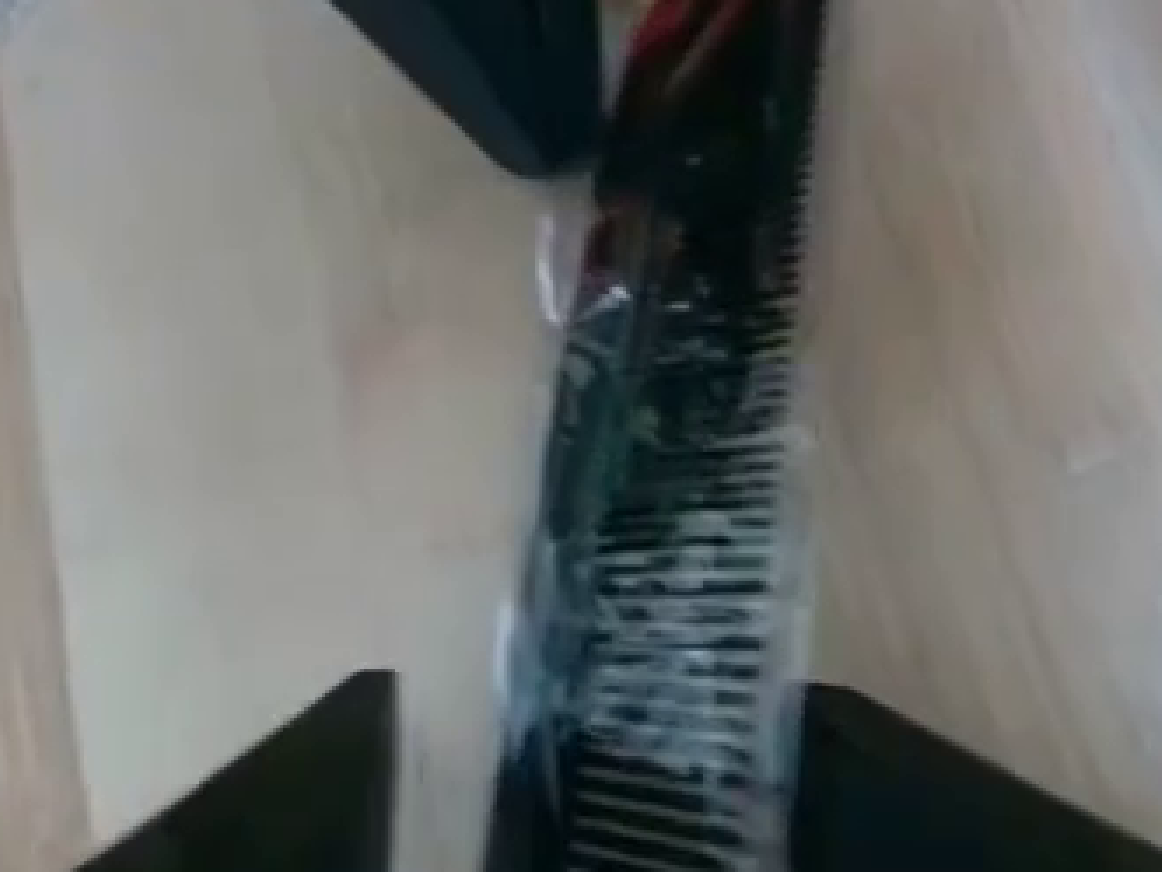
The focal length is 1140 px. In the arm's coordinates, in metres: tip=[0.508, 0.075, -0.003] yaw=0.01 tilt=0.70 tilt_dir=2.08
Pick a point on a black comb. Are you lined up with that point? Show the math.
Black comb: at (656, 628)
Where the gripper would land if lowered vertically: (601, 717)
Offset right in the picture ≈ 0.006 m
Offset up in the picture ≈ 0.008 m
Picture right, in the arm's axes = (cos(yaw), sin(yaw)) = (cos(0.01), sin(0.01)) = (1.000, 0.010)
Picture up, in the arm's axes = (-sin(yaw), cos(yaw)) = (-0.010, 1.000)
Move = offset right · picture right + offset up · picture up = 0.006 · (1.000, 0.010) + 0.008 · (-0.010, 1.000) = (0.006, 0.008) m
Goal = tip + move = (0.508, 0.075) + (0.006, 0.008) = (0.514, 0.083) m
Distance to move = √(0.006² + 0.008²) = 0.010 m
Lined up (within 0.02 m)? 0.010 < 0.02, so yes
